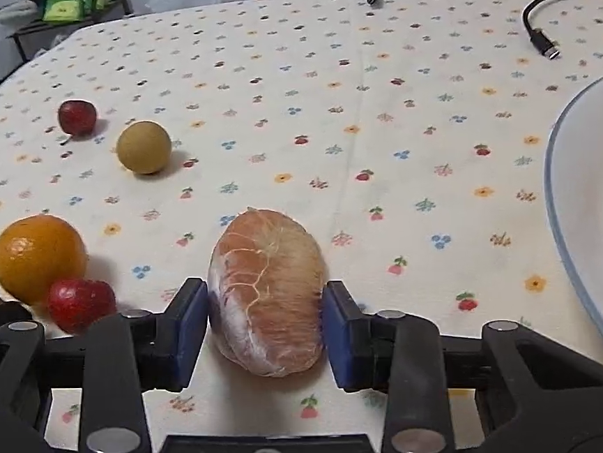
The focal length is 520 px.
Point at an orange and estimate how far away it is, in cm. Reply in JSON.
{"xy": [41, 249], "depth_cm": 17.8}
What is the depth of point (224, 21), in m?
0.426
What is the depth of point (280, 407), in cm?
14.1
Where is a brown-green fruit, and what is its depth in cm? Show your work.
Location: (141, 145)
Edges: (116, 147), (171, 147)
Size in the image = 171 - 116 = 55 px
Actual size ~ 2.7 cm
Depth = focal length * actual size / size in the image = 520 * 2.7 / 55 = 25.5 cm
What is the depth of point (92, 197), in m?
0.251
